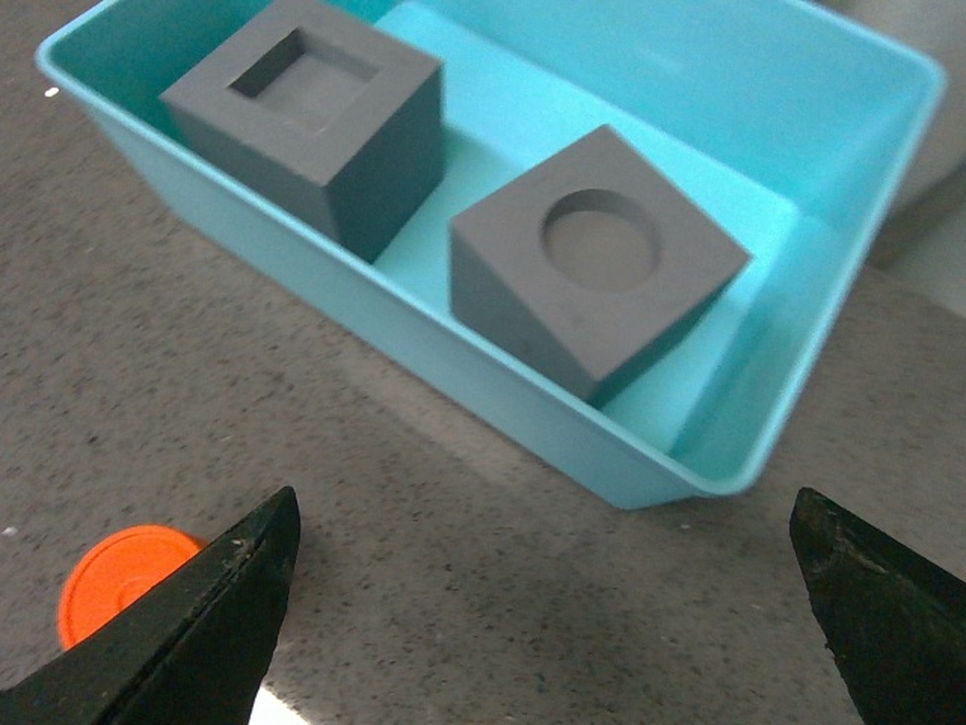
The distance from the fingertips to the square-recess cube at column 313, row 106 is 24.6 centimetres.
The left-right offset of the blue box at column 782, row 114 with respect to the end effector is 15.0 centimetres right.
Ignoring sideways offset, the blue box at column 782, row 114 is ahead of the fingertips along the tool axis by 26.8 centimetres.
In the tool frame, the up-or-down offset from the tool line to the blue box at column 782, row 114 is 2.9 centimetres up.
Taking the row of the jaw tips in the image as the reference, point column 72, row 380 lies above it.
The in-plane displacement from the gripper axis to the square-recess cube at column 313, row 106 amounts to 8.9 centimetres left and 3.6 centimetres up.
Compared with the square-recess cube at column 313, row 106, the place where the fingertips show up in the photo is lower.
